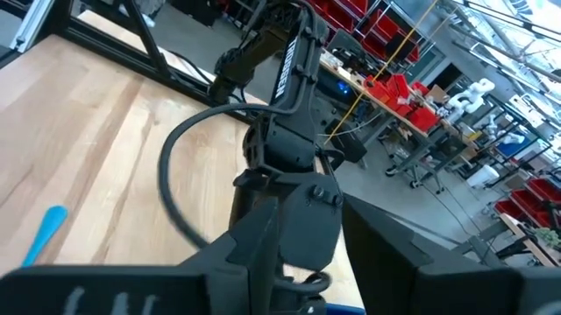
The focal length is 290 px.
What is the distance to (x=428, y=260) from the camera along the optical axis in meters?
0.060

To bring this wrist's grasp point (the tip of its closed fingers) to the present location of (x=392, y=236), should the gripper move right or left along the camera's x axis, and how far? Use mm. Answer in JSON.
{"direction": "right", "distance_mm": 17}

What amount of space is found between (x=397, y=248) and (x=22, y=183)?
0.449 meters

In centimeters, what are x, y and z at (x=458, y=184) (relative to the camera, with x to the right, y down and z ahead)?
(315.0, 45.9, 502.3)

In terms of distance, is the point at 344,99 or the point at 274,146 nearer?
the point at 274,146

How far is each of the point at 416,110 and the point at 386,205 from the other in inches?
40.46

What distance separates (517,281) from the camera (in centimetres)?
3.5

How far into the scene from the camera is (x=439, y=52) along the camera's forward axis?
4.932 m

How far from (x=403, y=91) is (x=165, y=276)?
297.0 cm

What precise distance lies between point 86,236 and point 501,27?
6281 mm

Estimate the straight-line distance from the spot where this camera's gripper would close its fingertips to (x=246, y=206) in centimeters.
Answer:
18.8

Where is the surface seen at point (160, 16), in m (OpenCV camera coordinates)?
(-1.353, -1.599, 3.156)

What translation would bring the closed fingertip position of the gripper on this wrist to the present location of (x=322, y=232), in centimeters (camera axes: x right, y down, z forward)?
(2.3, 4.3, 12.5)

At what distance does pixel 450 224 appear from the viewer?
3.781 metres

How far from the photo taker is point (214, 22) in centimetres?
384.0

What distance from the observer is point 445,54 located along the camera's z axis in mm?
4988

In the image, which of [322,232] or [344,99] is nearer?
[322,232]

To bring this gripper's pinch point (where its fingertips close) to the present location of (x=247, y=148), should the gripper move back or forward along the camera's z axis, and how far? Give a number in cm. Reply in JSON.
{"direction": "forward", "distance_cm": 19.5}

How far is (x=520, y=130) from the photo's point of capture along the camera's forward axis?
471.0 cm

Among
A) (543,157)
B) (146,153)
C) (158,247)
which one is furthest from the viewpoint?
(543,157)

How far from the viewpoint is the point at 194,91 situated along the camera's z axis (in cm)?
69.4

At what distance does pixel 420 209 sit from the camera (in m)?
3.487

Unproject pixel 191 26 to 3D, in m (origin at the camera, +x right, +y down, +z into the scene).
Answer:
(-1.097, -1.611, 3.441)

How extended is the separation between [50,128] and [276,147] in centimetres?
36.6

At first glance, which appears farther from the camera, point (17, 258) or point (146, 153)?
point (146, 153)

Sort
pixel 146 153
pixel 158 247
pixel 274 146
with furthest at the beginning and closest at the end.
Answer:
pixel 146 153, pixel 158 247, pixel 274 146

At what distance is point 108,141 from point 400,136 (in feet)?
13.335
